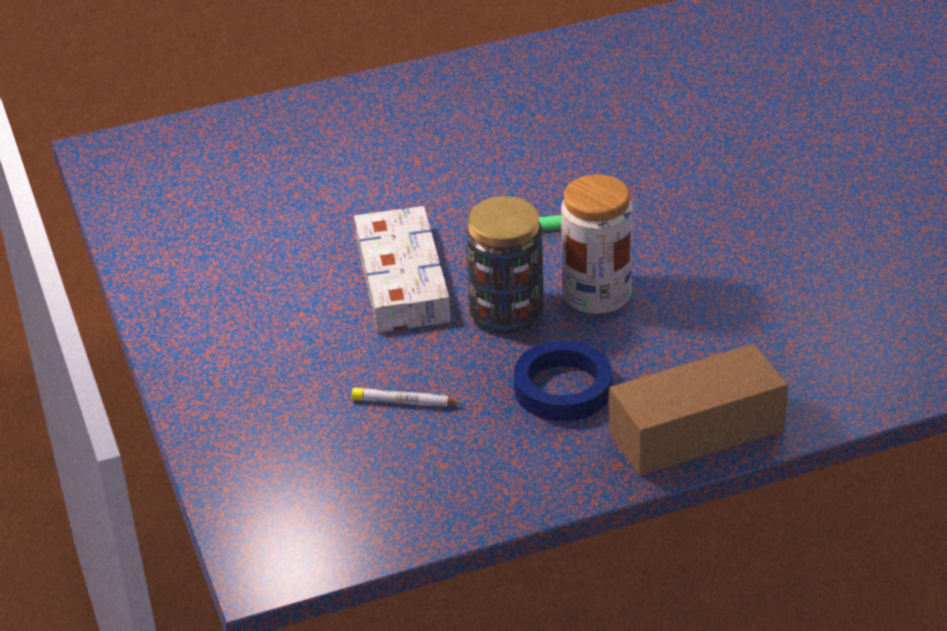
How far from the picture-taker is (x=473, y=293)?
7.317 ft

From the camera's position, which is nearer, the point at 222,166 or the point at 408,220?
the point at 408,220

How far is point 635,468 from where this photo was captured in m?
2.062

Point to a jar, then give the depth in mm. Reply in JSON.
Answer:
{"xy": [505, 264], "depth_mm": 2178}

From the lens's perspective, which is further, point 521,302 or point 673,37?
point 673,37

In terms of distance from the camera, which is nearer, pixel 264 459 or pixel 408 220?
pixel 264 459

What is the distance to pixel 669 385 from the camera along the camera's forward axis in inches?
81.46

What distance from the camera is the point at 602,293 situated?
7.354 feet

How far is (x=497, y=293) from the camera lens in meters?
2.204

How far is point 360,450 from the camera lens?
2.105 meters

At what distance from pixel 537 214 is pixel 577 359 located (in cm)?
16.7

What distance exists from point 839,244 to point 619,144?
335mm

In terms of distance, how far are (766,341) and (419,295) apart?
0.395m

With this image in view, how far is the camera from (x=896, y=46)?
105.95 inches

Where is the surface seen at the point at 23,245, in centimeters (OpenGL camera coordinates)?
(-47.8, 7.5, -209.6)

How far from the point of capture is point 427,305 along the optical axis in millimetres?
2244

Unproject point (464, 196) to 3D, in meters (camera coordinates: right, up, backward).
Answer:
(-0.012, 0.148, -2.457)

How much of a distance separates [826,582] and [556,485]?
3.304 ft
